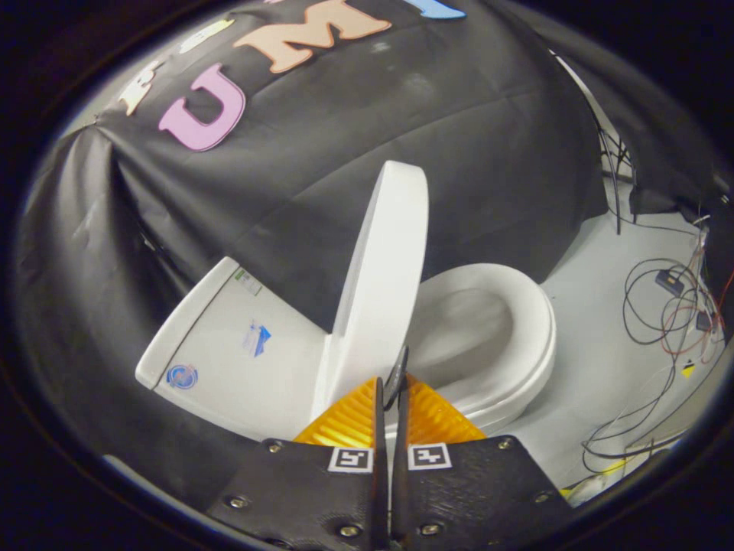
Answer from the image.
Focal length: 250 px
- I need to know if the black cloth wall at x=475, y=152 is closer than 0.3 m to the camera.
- no
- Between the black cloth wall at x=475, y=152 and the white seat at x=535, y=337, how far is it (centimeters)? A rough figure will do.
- Looks like 54 cm.
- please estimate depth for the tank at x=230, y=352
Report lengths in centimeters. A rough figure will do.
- The camera is 37 cm from the tank at x=230, y=352.
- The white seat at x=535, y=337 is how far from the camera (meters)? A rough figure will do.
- Somewhere near 0.27 m.
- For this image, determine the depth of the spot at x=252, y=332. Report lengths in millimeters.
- I'd say 432 mm.
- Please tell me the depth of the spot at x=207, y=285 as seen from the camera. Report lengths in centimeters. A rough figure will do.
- Maybe 40 cm.
